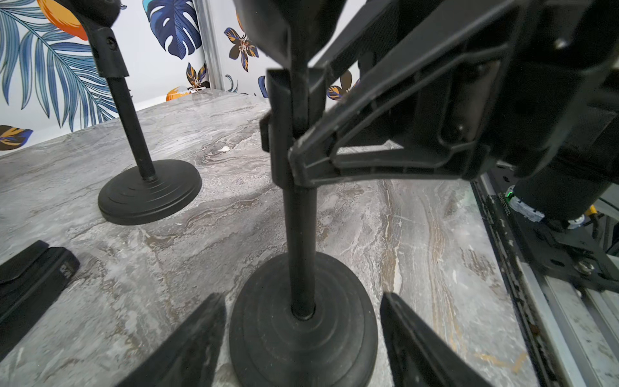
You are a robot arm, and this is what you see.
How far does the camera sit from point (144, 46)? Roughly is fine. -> 21 in
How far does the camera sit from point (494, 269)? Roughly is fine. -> 8 in
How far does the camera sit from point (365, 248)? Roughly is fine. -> 9 in
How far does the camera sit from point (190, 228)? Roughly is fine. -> 9 in
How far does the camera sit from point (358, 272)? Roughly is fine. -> 8 in
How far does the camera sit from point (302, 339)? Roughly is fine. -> 6 in
